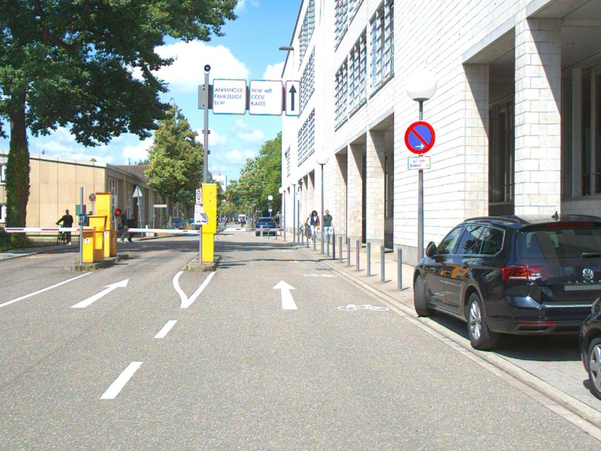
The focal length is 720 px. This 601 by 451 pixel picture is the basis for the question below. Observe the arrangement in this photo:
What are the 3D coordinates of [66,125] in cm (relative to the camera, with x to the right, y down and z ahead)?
(-1252, -508, 3807)

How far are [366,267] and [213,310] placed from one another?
10.4 meters

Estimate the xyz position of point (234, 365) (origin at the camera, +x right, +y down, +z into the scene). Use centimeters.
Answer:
(-68, 136, 738)

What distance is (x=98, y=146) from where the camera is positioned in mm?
37494

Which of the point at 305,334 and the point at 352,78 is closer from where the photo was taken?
the point at 305,334

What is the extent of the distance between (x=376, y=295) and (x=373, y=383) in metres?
7.71

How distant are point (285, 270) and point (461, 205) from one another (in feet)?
19.2

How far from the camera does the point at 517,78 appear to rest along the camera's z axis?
529 inches

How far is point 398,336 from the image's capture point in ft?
31.4

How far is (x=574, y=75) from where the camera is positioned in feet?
55.9

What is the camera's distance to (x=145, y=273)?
1845 centimetres

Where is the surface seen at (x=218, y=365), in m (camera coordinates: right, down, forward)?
(-0.84, 1.37, 7.37)

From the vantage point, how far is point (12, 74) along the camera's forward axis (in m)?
27.1

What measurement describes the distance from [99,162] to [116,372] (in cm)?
4411

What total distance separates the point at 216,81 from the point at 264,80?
1.49 meters

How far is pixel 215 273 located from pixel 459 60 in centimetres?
789

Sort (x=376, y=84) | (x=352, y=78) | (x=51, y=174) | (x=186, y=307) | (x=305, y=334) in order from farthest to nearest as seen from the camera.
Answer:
1. (x=51, y=174)
2. (x=352, y=78)
3. (x=376, y=84)
4. (x=186, y=307)
5. (x=305, y=334)

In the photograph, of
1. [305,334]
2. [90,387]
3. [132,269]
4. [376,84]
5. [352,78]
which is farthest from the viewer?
[352,78]

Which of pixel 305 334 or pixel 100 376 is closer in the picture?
pixel 100 376

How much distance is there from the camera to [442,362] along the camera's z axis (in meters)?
7.77

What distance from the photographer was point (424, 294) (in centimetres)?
1109

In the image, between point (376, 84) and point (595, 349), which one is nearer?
point (595, 349)

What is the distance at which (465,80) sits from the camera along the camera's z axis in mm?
16890
